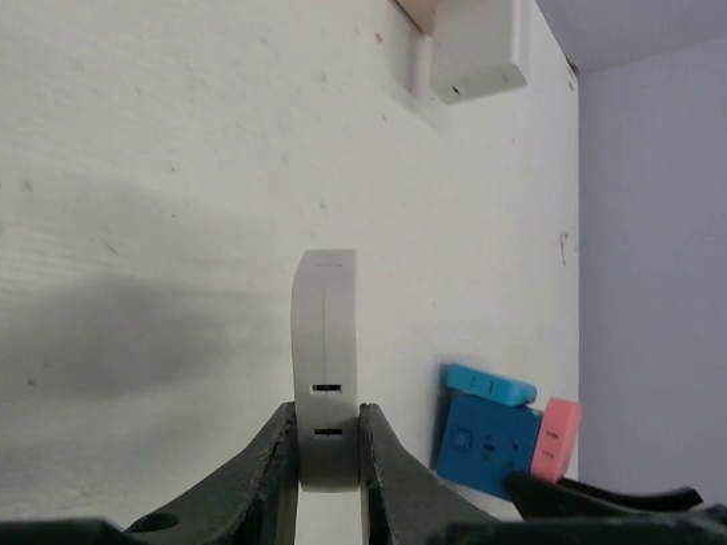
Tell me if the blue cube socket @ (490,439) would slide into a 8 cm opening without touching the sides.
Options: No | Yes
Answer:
Yes
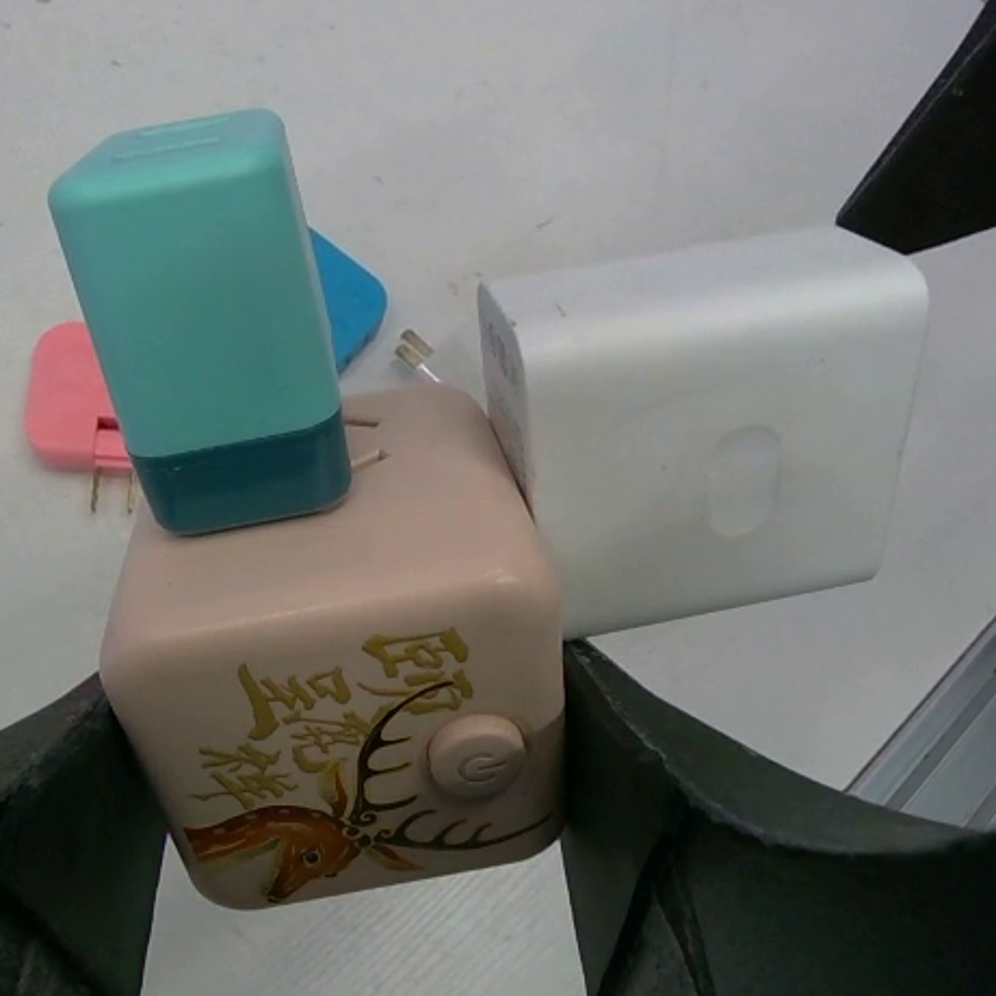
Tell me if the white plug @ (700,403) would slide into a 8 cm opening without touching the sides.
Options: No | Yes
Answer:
Yes
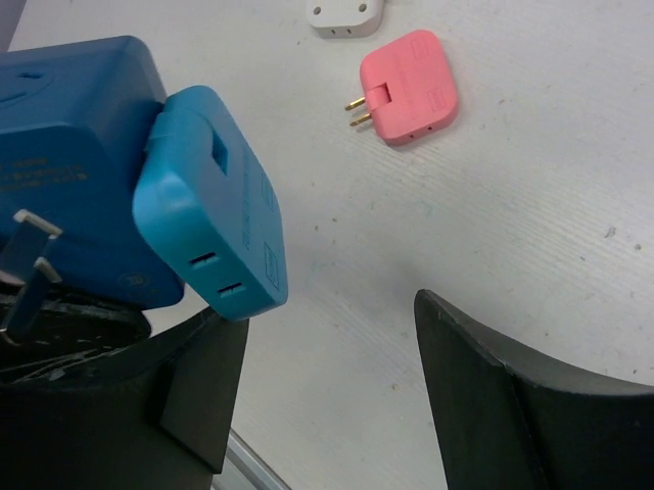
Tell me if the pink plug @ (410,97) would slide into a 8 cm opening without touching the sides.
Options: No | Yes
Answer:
Yes
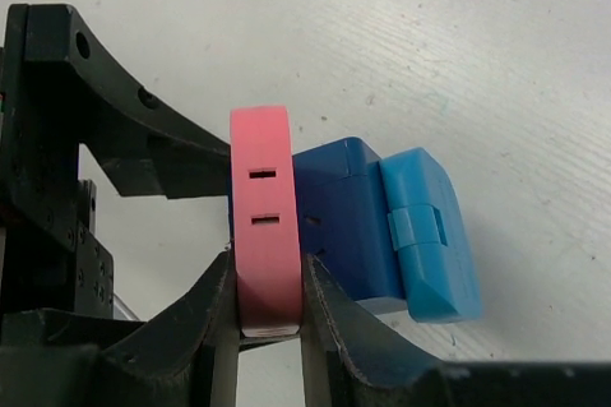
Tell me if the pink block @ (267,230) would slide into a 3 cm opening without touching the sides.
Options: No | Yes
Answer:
Yes
